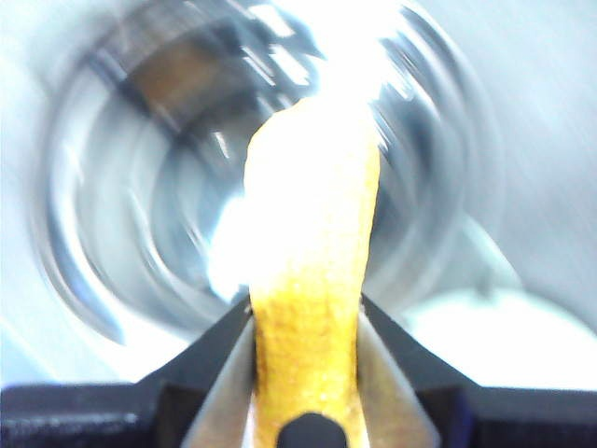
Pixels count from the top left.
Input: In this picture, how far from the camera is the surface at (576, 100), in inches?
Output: 13.5
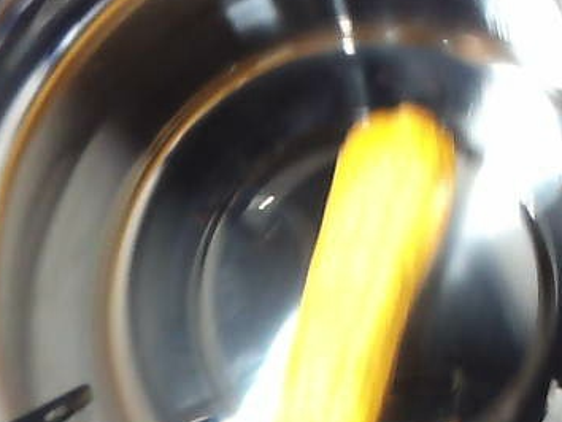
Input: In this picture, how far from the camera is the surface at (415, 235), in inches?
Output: 8.7
